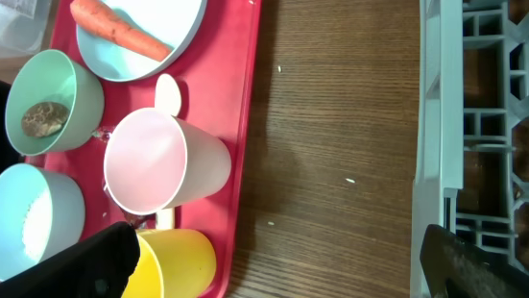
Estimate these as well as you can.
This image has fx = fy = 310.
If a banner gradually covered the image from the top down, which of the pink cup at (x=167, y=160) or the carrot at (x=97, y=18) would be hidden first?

the carrot

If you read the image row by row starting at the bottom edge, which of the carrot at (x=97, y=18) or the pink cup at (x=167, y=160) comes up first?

the pink cup

